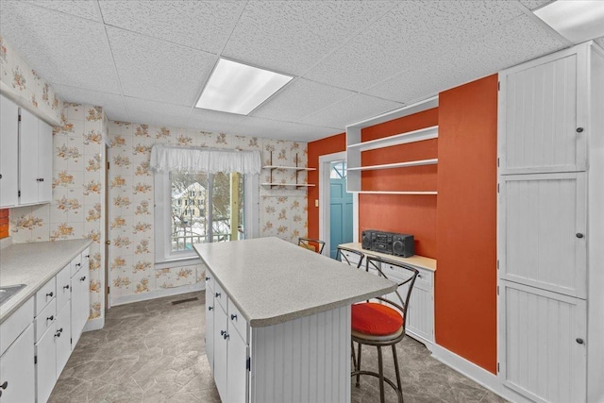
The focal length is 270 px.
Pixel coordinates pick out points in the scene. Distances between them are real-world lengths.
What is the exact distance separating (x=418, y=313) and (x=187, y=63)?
302 centimetres

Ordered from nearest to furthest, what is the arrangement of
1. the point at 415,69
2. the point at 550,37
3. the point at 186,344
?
the point at 550,37
the point at 415,69
the point at 186,344

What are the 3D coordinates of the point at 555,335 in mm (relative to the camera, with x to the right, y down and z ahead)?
(1678, 888, 1781)

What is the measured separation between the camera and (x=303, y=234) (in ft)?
16.5

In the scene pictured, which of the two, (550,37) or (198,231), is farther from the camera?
(198,231)

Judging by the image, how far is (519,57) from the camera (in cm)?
185

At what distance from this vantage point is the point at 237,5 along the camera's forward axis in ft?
4.49

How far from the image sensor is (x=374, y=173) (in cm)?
366

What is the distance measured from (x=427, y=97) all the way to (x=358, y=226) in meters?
1.95

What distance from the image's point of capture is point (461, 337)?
231cm

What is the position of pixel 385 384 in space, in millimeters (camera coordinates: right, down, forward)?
(666, 1460, 2145)

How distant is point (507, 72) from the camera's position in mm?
2004

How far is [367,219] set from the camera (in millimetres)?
3783

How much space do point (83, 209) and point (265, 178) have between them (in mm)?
2493

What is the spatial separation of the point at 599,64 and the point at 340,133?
9.21 ft

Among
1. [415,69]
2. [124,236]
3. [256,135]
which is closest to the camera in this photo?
[415,69]

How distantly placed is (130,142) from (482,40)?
399 cm

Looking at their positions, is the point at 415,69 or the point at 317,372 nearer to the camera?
the point at 317,372

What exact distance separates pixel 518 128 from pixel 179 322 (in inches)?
148

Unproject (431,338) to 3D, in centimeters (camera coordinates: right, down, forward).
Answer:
(124, 130, 256)

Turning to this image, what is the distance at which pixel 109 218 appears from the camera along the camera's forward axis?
352 cm

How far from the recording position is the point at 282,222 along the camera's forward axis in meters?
4.80

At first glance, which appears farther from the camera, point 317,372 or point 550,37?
point 550,37
